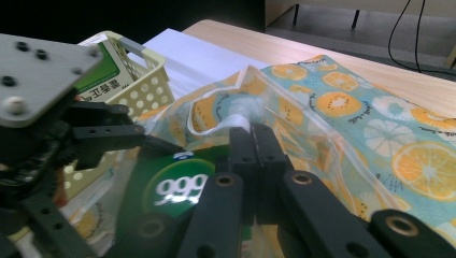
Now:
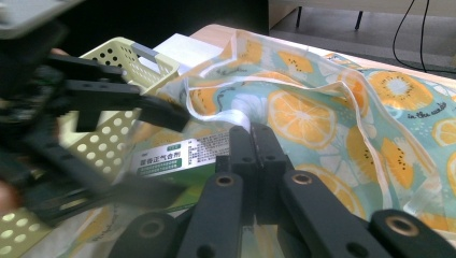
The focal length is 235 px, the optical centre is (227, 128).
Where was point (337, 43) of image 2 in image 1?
[333, 42]
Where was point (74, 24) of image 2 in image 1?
[64, 17]
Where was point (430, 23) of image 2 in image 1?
[426, 23]
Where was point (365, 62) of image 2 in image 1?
[358, 61]
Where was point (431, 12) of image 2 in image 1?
[427, 12]
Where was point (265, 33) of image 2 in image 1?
[260, 30]
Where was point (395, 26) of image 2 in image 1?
[391, 26]
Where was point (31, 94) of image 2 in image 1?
moved
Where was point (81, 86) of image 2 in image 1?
moved
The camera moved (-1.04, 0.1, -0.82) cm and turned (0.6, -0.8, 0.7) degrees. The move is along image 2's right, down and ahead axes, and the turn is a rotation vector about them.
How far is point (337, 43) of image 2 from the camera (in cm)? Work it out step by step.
In image 1: (333, 42)
Lens distortion: small
Corrected for the turn = (333, 42) rotated by (-0.6, 0.8, -0.7) degrees = (336, 43)
Disparity in x = 336 - 337 = -1 px, too small to triangulate
Estimated depth ≈ 149.0 cm
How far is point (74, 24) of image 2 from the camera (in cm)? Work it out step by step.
In image 1: (64, 17)
Lens distortion: small
Corrected for the turn = (64, 17) rotated by (-0.6, 0.8, -0.7) degrees = (68, 23)
Disparity in x = 68 - 74 = -6 px, too small to triangulate
Estimated depth ≈ 64.2 cm
